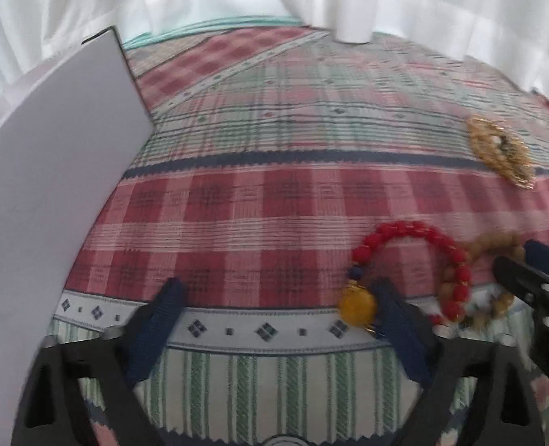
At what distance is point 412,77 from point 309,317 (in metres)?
0.25

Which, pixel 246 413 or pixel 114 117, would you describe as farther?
pixel 114 117

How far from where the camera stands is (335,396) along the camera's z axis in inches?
3.45

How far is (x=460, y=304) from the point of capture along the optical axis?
0.09m

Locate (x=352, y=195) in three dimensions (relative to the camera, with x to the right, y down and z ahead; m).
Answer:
(0.044, -0.015, 0.136)

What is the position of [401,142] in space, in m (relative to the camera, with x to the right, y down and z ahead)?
(0.091, -0.056, 0.155)

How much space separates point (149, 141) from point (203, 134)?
0.155 feet

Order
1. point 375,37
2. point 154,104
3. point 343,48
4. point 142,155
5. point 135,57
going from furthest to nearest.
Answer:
point 135,57 → point 375,37 → point 343,48 → point 154,104 → point 142,155

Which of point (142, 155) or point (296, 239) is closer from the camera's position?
point (296, 239)

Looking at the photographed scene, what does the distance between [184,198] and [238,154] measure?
4.5 cm

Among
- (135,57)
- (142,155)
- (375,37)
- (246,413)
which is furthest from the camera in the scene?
(135,57)

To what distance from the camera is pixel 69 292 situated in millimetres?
115

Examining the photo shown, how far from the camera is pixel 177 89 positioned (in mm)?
208

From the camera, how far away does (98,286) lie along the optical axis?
117 millimetres

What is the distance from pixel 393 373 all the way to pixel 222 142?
0.17m

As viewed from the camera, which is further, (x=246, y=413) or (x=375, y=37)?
(x=375, y=37)

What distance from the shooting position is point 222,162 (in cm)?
15.4

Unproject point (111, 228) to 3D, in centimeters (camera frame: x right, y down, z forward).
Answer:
(-10.4, 0.5, 13.6)

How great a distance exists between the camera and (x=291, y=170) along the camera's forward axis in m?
0.15

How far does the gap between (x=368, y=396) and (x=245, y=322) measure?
66mm

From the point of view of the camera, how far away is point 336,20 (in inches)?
8.80

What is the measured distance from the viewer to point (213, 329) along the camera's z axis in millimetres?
106

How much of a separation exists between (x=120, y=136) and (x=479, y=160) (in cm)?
27.3
